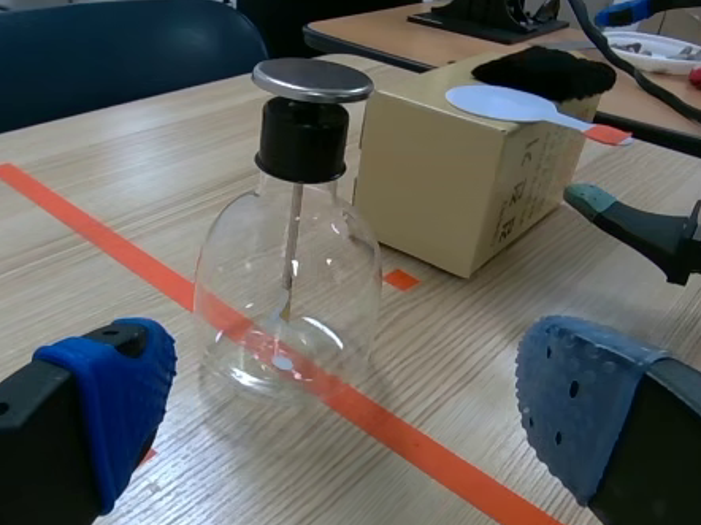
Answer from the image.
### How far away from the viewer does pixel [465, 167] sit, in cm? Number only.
39.3

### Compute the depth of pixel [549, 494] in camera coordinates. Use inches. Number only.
11.2

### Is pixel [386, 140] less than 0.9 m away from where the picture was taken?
Yes.

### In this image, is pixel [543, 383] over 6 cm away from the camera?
Yes.

